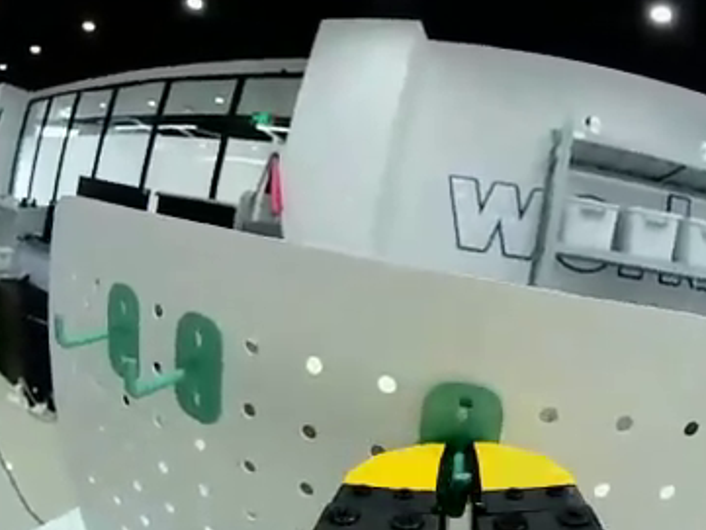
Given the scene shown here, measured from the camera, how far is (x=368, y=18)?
248.6 cm

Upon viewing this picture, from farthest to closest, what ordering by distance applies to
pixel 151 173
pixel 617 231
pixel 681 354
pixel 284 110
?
pixel 151 173, pixel 284 110, pixel 617 231, pixel 681 354

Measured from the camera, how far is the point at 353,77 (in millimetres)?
2439

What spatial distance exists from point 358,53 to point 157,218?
2.633m

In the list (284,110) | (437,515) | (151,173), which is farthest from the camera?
(151,173)

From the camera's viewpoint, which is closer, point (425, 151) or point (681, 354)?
point (681, 354)

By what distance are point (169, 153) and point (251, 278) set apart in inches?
169.07

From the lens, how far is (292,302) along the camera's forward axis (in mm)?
138

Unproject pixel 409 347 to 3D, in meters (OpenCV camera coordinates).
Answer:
(0.017, 0.025, 0.124)

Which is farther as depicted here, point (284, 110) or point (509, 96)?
point (284, 110)

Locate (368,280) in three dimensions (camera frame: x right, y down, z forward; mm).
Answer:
(5, 5, 128)

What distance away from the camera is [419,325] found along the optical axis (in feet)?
0.403

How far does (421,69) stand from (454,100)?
0.330 m

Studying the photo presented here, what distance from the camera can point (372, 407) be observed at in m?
0.129

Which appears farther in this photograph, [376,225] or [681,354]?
[376,225]

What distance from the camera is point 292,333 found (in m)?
0.138

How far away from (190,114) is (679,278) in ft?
14.477

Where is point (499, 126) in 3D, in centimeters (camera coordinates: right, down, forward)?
(90.0, -88.9, 239.3)

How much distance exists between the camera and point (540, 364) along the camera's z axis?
110mm

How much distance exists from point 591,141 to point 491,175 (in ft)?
2.578

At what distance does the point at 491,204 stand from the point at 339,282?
246.4 centimetres

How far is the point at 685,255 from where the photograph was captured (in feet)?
5.029

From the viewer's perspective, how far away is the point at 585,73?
2.201 meters
